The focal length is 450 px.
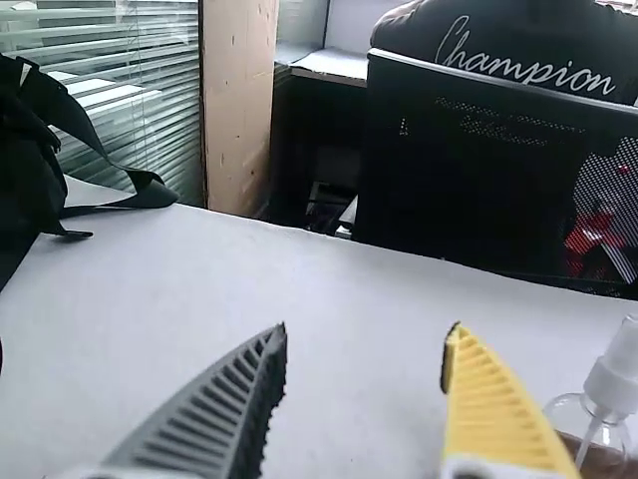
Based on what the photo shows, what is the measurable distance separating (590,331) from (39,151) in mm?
587

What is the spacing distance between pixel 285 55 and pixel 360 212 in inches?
41.81

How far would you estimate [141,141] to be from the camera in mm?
850

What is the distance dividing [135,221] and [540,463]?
51.7 cm

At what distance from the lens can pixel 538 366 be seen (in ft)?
1.29

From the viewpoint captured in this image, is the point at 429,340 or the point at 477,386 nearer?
the point at 477,386

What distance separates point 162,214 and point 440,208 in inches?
14.64

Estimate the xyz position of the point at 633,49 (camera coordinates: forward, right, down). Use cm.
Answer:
(70.1, 49.4, -30.0)

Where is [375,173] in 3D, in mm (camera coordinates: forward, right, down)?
(651, 82, -98)

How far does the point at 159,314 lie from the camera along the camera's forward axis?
1.281 feet

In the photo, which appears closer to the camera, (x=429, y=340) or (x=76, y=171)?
(x=429, y=340)

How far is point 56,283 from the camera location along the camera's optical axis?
410 mm

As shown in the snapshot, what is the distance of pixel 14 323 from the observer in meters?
0.36

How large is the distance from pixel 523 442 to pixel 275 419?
9.99 inches

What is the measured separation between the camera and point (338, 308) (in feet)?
1.41

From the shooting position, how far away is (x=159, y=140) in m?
0.90

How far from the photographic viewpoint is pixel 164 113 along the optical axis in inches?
35.25

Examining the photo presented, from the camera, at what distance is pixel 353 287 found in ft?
1.52

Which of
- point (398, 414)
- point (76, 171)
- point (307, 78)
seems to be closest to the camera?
point (398, 414)

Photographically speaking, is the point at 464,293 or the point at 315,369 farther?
the point at 464,293

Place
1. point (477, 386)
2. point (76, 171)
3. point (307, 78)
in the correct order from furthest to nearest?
point (307, 78)
point (76, 171)
point (477, 386)

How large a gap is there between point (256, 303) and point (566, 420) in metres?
0.27

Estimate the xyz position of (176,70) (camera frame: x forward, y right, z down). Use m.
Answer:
(0.896, -0.282, -0.337)
